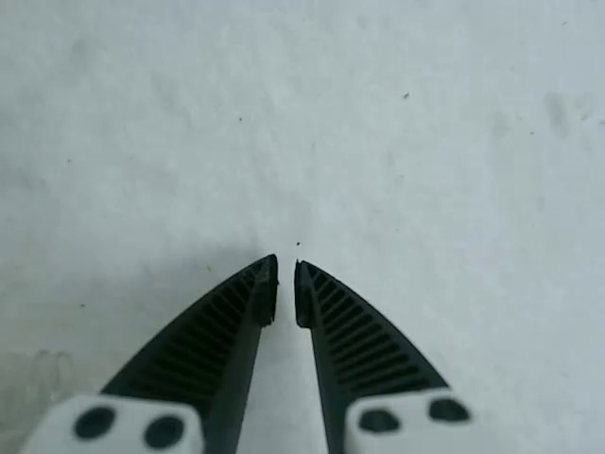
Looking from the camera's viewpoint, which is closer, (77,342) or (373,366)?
(373,366)

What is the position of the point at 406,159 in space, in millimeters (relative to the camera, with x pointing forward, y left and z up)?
(196, -44, 31)

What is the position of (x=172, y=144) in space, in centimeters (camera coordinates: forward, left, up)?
(17.7, 5.8, 3.4)

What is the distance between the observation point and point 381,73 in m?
0.200

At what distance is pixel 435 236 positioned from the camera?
0.630ft

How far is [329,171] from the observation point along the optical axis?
7.41 inches

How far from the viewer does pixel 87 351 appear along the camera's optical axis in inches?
6.24

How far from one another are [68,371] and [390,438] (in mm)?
133

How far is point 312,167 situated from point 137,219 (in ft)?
0.247

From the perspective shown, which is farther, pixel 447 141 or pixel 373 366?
pixel 447 141

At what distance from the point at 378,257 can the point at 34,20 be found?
178 mm

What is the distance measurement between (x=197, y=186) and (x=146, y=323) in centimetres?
5.7

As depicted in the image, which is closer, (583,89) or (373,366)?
(373,366)

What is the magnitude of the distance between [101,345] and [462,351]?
14.6cm

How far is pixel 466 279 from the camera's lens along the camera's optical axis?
0.626 ft

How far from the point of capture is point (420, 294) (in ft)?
0.611

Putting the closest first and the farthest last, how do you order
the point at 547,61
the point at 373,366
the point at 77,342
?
the point at 373,366, the point at 77,342, the point at 547,61

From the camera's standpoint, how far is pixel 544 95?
21.3 cm

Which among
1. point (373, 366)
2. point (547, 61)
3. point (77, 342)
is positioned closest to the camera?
point (373, 366)

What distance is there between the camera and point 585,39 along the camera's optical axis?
0.224 meters

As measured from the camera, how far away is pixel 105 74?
17.8 centimetres

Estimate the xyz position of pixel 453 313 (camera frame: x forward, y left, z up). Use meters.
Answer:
(0.186, -0.062, -0.038)
